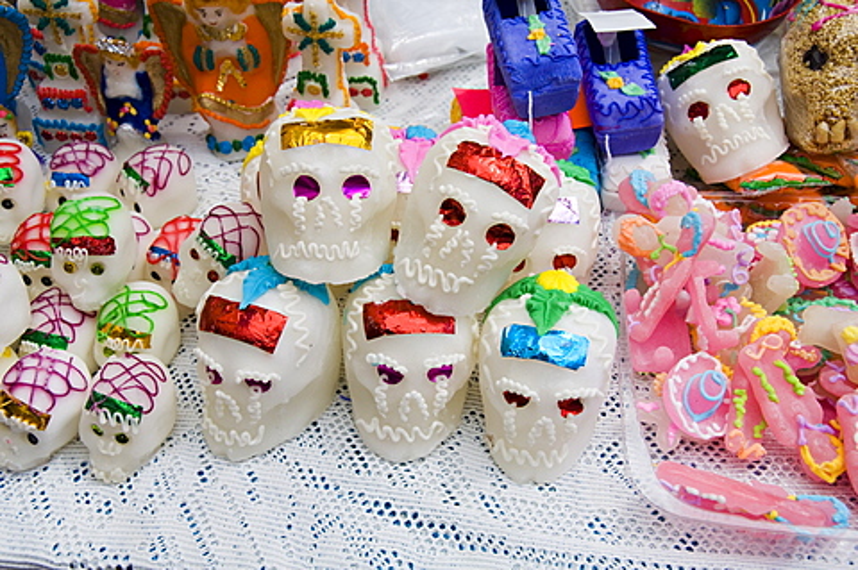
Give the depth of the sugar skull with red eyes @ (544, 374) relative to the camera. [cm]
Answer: 57.7 centimetres
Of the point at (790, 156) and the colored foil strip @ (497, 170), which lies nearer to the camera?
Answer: the colored foil strip @ (497, 170)
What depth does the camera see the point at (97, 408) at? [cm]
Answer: 60.4 centimetres
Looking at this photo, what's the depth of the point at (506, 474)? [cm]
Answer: 61.5 centimetres
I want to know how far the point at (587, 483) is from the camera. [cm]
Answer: 61.0 centimetres
